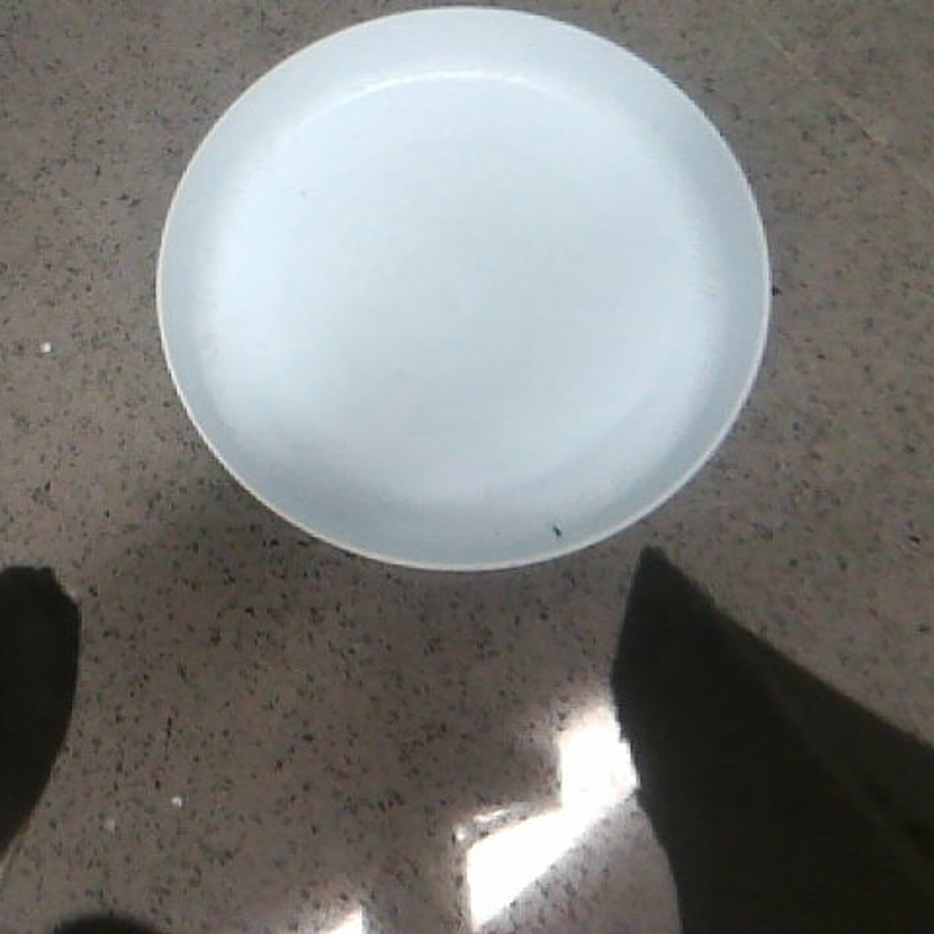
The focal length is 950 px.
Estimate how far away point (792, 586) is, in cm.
27.9
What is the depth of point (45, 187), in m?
0.327
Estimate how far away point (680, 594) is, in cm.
10.0
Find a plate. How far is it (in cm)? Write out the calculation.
Location: (466, 271)
Edges: (158, 288), (769, 288)
Size in the image = 769 - 158 = 611 px
True size: about 18.3 cm
Depth = focal length * true size / size in the image = 950 * 18.3 / 611 = 28.5 cm
